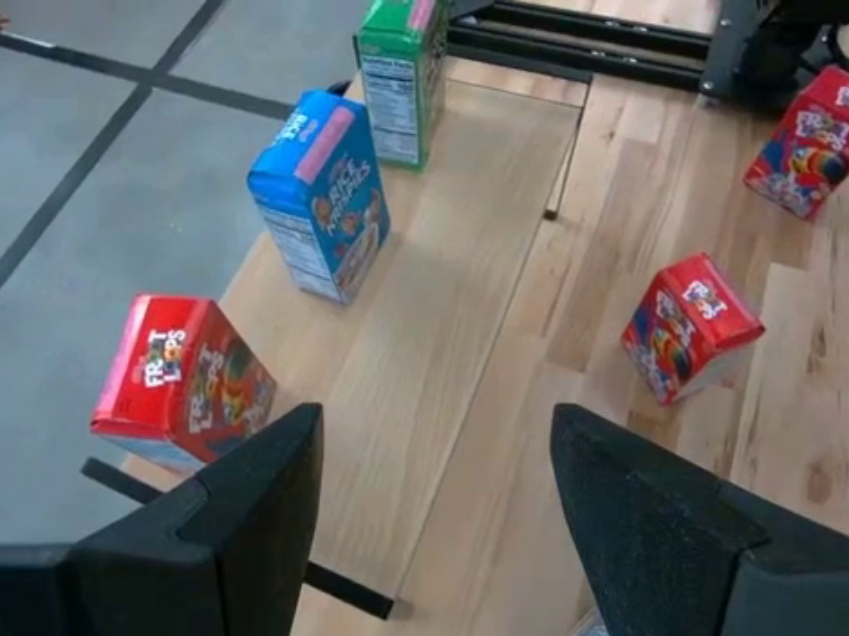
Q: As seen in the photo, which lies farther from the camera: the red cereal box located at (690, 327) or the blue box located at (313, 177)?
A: The red cereal box, by depth.
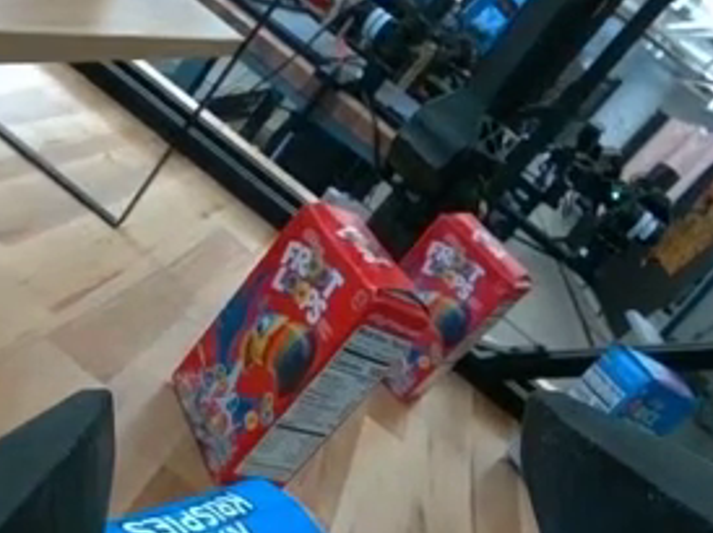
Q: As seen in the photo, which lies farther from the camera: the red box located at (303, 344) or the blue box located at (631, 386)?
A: The blue box, by depth.
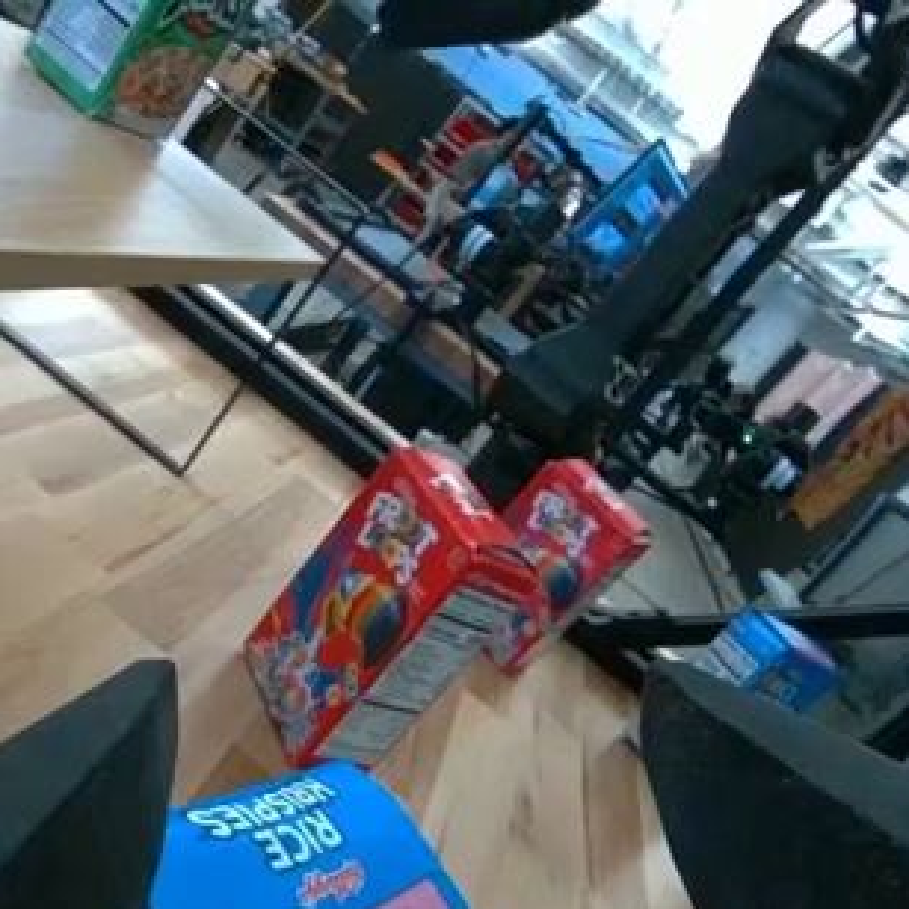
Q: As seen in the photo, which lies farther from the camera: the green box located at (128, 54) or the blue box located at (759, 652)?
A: The blue box, by depth.
